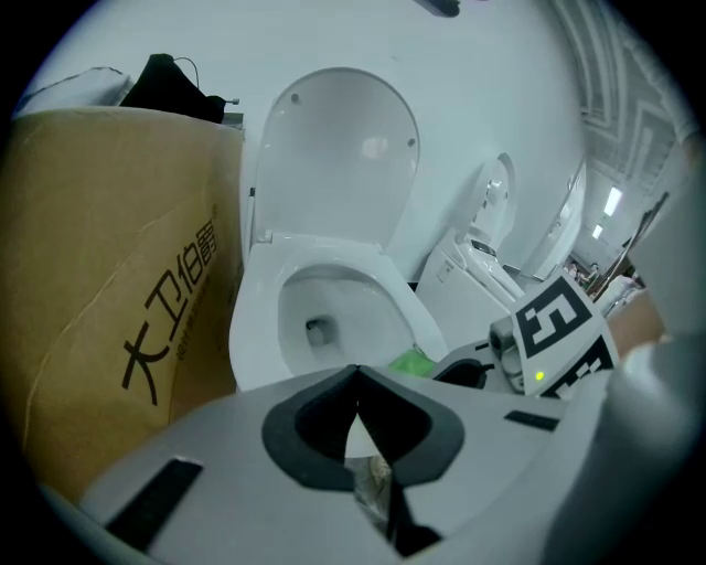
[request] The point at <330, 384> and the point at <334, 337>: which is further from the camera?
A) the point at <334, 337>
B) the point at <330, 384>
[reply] A)
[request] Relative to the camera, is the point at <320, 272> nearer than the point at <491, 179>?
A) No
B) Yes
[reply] B)
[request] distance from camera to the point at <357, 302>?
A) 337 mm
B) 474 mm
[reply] B)
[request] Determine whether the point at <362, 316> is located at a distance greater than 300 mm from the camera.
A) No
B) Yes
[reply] B)
